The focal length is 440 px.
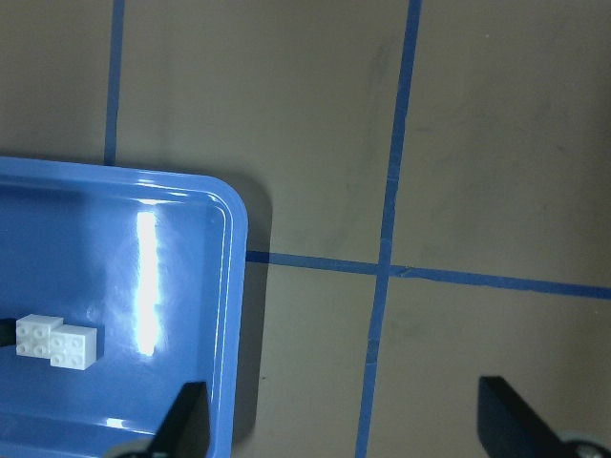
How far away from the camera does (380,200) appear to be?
0.373 meters

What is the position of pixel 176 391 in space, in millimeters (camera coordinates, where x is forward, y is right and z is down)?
(404, -120, 148)

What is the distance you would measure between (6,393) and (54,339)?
0.095 meters

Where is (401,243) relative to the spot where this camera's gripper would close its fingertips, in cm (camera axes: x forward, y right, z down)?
(21.6, 6.8, -4.5)

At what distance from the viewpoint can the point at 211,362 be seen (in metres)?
0.398

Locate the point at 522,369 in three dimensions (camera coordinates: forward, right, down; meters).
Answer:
(0.380, 0.185, 0.121)

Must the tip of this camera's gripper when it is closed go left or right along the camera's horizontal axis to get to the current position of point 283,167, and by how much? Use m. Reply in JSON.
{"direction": "left", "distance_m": 0.032}

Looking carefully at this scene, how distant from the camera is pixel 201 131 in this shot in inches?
14.86

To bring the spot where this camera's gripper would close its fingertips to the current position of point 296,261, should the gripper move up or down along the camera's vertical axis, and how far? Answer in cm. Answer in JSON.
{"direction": "up", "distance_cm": 2.9}

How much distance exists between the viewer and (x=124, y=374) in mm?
407

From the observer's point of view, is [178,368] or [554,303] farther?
[178,368]

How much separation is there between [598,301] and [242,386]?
31.3 cm

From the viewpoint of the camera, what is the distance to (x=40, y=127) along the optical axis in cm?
38.8

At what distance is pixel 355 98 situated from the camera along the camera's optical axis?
36.5cm

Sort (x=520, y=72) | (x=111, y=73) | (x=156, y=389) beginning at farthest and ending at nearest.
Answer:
(x=156, y=389)
(x=111, y=73)
(x=520, y=72)

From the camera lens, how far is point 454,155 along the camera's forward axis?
0.364 metres

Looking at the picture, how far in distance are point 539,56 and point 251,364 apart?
35.2 cm

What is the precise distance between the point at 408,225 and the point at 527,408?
0.258 meters

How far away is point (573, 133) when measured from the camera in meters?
0.355

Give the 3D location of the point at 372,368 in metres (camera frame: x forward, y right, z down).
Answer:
(0.390, 0.057, 0.123)

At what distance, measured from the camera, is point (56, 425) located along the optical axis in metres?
0.413

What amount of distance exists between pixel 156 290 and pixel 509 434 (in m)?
0.333

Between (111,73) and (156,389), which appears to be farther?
(156,389)

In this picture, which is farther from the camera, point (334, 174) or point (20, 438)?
point (20, 438)

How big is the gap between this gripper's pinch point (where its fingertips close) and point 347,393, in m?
0.251

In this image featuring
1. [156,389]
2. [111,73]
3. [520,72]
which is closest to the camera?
[520,72]

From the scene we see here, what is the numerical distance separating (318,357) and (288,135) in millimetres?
194
